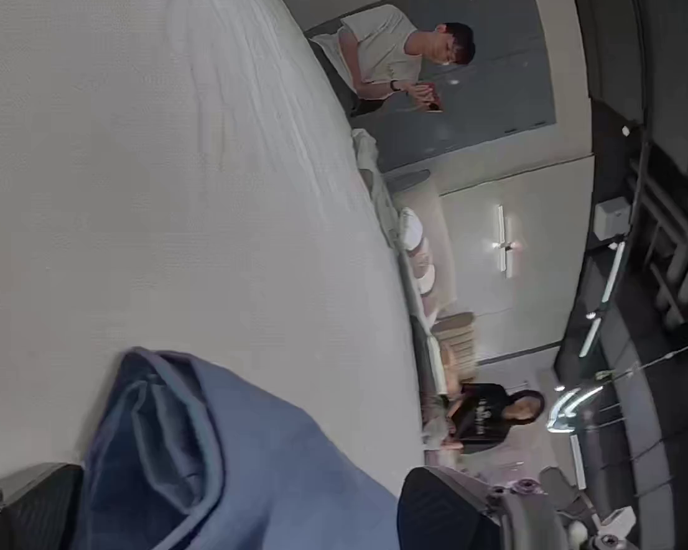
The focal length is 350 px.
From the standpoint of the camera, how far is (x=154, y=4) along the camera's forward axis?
0.581ft

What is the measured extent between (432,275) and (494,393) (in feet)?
5.275

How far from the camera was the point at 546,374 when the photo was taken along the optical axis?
564.9cm

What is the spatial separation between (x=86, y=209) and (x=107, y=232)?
1.2cm

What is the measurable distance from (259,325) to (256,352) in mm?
17

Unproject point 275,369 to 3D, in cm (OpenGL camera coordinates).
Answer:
(-4.1, -5.8, -21.0)

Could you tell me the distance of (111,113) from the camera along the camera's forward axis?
0.122 m

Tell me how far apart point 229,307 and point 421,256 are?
10.472 feet

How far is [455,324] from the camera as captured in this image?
484.9 cm

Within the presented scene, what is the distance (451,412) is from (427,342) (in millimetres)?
482

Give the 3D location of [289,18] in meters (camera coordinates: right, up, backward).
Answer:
(-0.106, 0.747, -0.859)

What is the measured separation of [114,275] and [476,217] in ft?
12.914

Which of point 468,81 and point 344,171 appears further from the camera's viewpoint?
point 468,81

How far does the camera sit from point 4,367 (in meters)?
0.060

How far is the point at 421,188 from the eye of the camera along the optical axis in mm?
3174

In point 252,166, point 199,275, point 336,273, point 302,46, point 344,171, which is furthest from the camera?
point 302,46

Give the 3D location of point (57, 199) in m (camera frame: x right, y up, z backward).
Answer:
(-0.092, 0.029, -0.089)

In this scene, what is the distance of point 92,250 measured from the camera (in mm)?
100

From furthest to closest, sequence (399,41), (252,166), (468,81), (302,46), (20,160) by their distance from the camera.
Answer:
(468,81), (399,41), (302,46), (252,166), (20,160)

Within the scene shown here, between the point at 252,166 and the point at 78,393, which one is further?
the point at 252,166

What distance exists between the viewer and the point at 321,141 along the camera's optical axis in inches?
22.44

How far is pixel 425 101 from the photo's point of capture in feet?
4.590

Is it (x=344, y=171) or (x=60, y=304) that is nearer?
(x=60, y=304)
